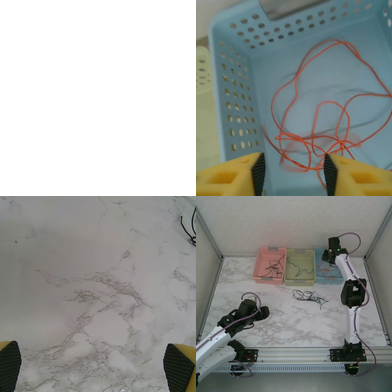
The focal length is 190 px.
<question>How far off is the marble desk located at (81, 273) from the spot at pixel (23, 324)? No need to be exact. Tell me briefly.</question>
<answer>Around 9 cm, point to point.</answer>
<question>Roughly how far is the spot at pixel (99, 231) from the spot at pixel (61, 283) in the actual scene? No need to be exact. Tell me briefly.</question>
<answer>The distance is about 8 cm.</answer>
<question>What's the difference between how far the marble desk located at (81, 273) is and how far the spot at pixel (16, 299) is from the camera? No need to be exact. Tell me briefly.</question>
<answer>Around 3 cm, I think.</answer>
